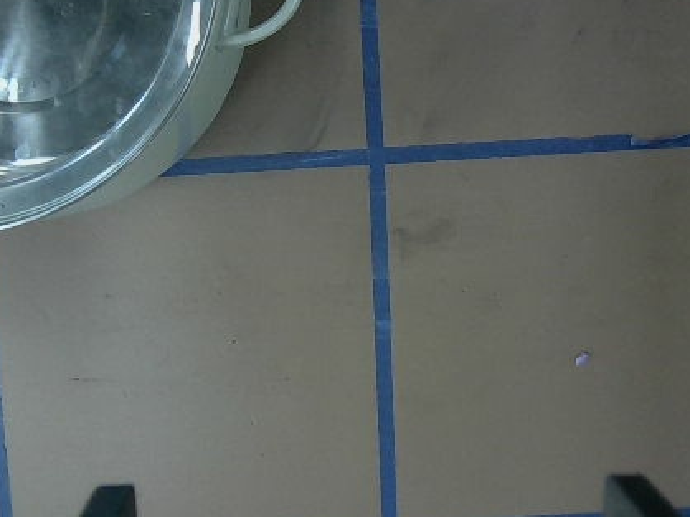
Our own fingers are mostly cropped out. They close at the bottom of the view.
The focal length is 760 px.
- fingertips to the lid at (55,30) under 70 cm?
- yes
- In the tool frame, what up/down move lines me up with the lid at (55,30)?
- up 12.8 cm
